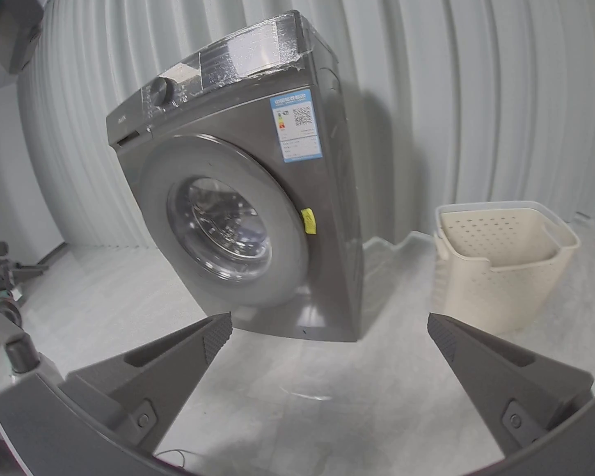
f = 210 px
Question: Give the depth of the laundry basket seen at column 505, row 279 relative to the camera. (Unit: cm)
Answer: 36.5 centimeters

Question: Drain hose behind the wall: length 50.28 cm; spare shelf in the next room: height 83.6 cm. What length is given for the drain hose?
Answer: 50.28 cm

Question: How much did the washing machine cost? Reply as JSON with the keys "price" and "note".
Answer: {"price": null, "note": "The photo doesn't show what the washing machine cost."}

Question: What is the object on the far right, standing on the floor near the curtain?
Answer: A cream plastic basket

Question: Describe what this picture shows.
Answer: A wide-angle view between two gripper fingers shows a dark grey front-loading washing machine and a cream plastic basket on a pale floor in front of a pleated light curtain.

